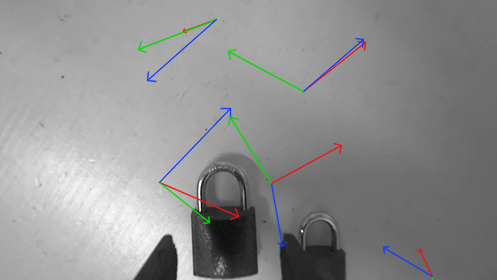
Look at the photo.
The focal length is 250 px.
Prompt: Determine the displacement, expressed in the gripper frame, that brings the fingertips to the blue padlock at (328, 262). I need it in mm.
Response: right 50 millimeters; down 32 millimeters; forward 15 millimeters

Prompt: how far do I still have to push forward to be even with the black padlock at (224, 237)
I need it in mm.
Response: 19 millimeters

